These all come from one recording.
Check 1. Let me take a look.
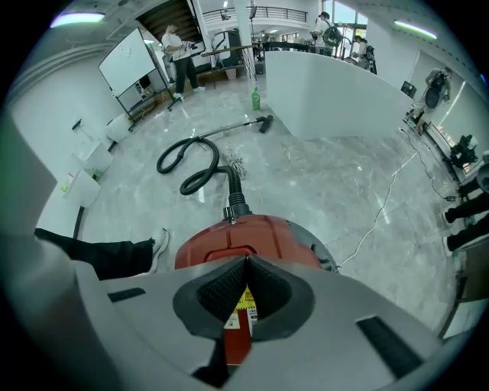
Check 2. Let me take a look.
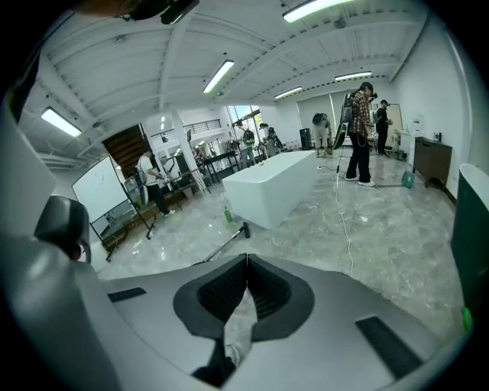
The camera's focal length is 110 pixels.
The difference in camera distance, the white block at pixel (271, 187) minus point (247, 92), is -2319 mm.
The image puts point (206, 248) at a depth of 1265 mm.
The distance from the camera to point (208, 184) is 3863 mm.
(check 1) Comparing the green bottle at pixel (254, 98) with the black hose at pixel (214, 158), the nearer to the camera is the black hose.
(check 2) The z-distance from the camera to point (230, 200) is 1652 mm.
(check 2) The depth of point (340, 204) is 1238 mm.
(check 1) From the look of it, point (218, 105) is 1265 mm from the camera.
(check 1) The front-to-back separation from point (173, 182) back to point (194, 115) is 472 mm.
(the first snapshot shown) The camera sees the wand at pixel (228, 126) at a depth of 864 mm.
